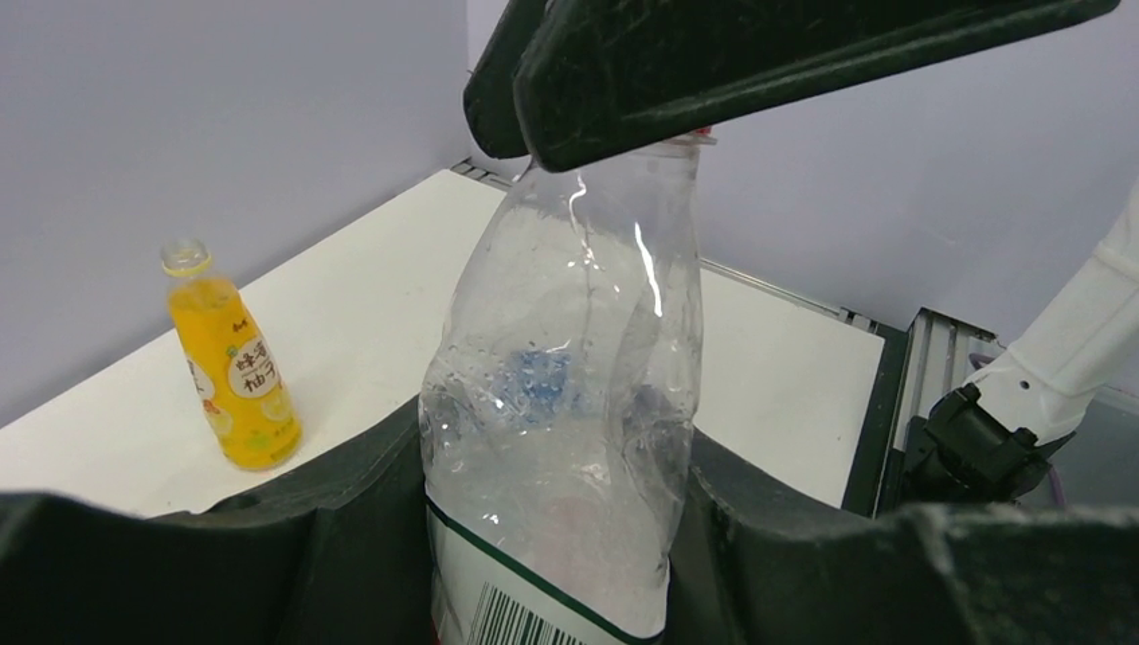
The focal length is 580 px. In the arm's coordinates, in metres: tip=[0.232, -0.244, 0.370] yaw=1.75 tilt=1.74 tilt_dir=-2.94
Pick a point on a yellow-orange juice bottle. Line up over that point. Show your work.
Yellow-orange juice bottle: pixel (243, 393)
Where the gripper would land: below the picture
Offset right in the picture: about -0.236 m
Offset up in the picture: about 0.213 m
Picture right, in the arm's axes = (cos(yaw), sin(yaw)) = (cos(1.75), sin(1.75)) = (-0.178, 0.984)
Picture up, in the arm's axes = (-sin(yaw), cos(yaw)) = (-0.984, -0.178)
Move = offset right * picture right + offset up * picture up = -0.236 * (-0.178, 0.984) + 0.213 * (-0.984, -0.178) = (-0.168, -0.270) m
Target = tip + move = (0.232, -0.244) + (-0.168, -0.270) = (0.064, -0.514) m
Distance to move = sqrt((-0.168)^2 + (-0.270)^2) = 0.318 m
Already lined up (within 0.02 m)? 0.318 >= 0.02, so no
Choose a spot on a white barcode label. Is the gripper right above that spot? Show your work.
White barcode label: pixel (496, 605)
Where the gripper would land: below the picture
Offset right in the picture: about -0.006 m
Offset up in the picture: about -0.064 m, ignoring height (the point only appears above the landing spot because of the viewpoint)
Picture right, in the arm's axes = (cos(yaw), sin(yaw)) = (cos(1.75), sin(1.75)) = (-0.178, 0.984)
Picture up, in the arm's axes = (-sin(yaw), cos(yaw)) = (-0.984, -0.178)
Move = offset right * picture right + offset up * picture up = -0.006 * (-0.178, 0.984) + (-0.064) * (-0.984, -0.178) = (0.064, 0.005) m
Target = tip + move = (0.232, -0.244) + (0.064, 0.005) = (0.296, -0.239) m
Distance to move = sqrt(0.064^2 + 0.005^2) = 0.064 m
Lined up (within 0.02 m)? 0.064 >= 0.02, so no
